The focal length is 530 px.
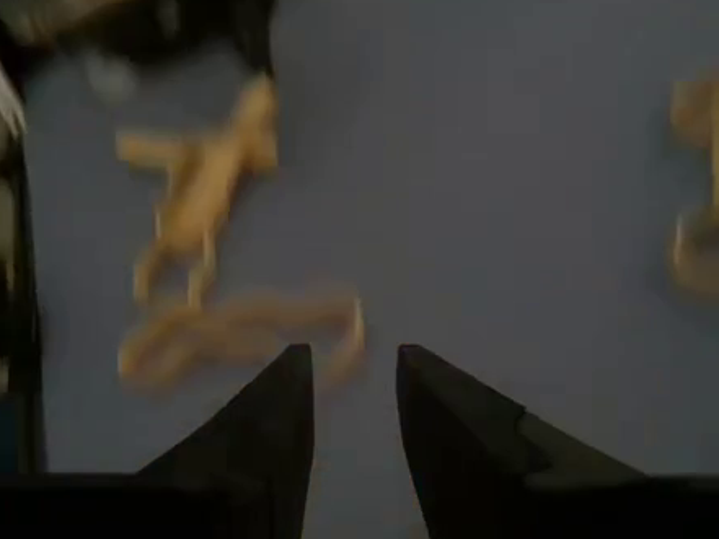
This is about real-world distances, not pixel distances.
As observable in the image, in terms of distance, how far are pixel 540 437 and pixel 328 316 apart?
24.6cm

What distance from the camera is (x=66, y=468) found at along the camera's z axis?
28.6 centimetres

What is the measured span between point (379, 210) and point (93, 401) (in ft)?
0.708

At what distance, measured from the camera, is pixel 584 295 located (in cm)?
28.4

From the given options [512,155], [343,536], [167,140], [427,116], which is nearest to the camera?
[343,536]

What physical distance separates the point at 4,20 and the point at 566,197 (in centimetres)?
64.5

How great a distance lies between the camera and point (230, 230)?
1.228 feet

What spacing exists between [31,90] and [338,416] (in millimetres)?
568

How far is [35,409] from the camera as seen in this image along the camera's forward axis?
1.038 feet

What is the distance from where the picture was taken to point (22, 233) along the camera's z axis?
435mm

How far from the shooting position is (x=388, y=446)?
0.258 metres

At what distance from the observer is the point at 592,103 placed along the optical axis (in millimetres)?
366

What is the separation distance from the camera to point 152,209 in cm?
41.1

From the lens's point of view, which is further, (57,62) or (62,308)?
(57,62)

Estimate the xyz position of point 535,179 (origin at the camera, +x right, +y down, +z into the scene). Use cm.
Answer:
(10.7, -5.5, 33.7)

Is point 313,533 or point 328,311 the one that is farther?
point 328,311

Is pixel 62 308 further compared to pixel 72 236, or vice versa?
pixel 72 236

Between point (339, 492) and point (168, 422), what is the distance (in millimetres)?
108

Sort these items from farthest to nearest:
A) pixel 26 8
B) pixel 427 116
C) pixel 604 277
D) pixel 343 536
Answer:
pixel 26 8
pixel 427 116
pixel 604 277
pixel 343 536

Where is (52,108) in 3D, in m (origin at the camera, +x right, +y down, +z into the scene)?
(-0.336, -0.177, 0.552)

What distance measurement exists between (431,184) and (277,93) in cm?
18.9

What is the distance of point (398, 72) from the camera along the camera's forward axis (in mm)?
440

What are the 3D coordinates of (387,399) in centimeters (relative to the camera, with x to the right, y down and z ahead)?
(1.3, 6.6, 27.2)
